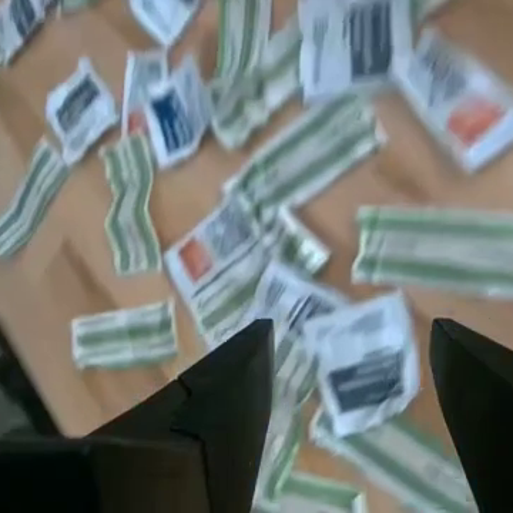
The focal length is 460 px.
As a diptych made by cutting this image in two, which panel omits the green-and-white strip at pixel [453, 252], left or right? left
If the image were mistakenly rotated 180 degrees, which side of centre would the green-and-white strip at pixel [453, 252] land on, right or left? left
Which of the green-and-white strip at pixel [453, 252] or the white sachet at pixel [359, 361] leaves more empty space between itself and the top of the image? the white sachet
